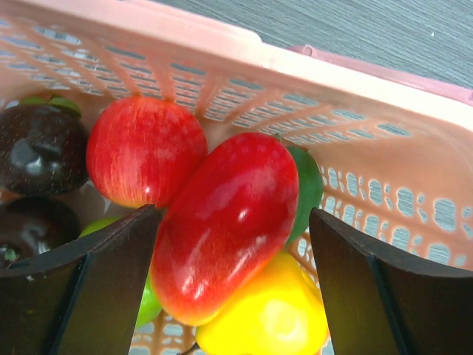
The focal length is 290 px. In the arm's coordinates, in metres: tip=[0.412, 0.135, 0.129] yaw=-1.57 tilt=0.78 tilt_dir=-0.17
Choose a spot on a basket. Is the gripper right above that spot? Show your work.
Basket: pixel (386, 133)
Spot straight below the gripper: (232, 211)
Gap right in the image ≈ 0.068 m
Gap up in the image ≈ 0.040 m
Image right, in the arm's axes = (cos(yaw), sin(yaw)) = (cos(-1.57), sin(-1.57)) = (0.001, -1.000)
Image up, in the arm's axes = (-sin(yaw), cos(yaw)) = (1.000, 0.001)
Move = gap right · image right + gap up · image up = 0.068 · (0.001, -1.000) + 0.040 · (1.000, 0.001) = (0.040, -0.068) m
New position = tip + move = (0.412, 0.135) + (0.040, -0.068) = (0.452, 0.067) m
Distance to move = √(0.040² + (-0.068)²) = 0.079 m
Lined up (within 0.02 m)? 0.079 ≥ 0.02, so no
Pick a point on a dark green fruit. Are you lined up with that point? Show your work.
Dark green fruit: pixel (43, 140)
Spot straight below the gripper: (232, 211)
Gap right in the image ≈ -0.108 m
Gap up in the image ≈ 0.036 m
Image right, in the arm's axes = (cos(yaw), sin(yaw)) = (cos(-1.57), sin(-1.57)) = (0.001, -1.000)
Image up, in the arm's axes = (-sin(yaw), cos(yaw)) = (1.000, 0.001)
Move = gap right · image right + gap up · image up = -0.108 · (0.001, -1.000) + 0.036 · (1.000, 0.001) = (0.036, 0.108) m
New position = tip + move = (0.412, 0.135) + (0.036, 0.108) = (0.448, 0.243) m
Distance to move = √(0.036² + 0.108²) = 0.114 m
Lined up (within 0.02 m)? 0.114 ≥ 0.02, so no
